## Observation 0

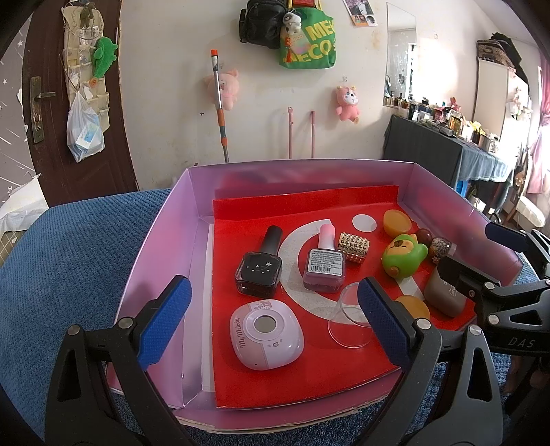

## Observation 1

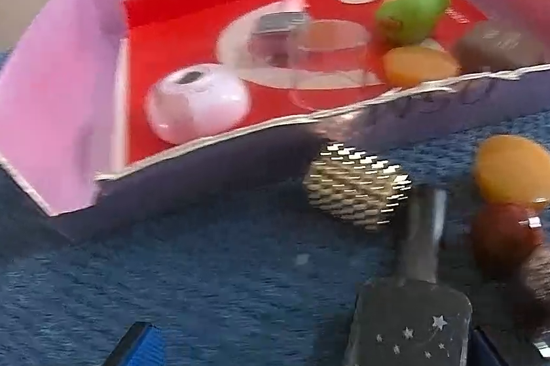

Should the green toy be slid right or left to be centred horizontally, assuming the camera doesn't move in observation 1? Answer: left
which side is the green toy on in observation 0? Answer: right
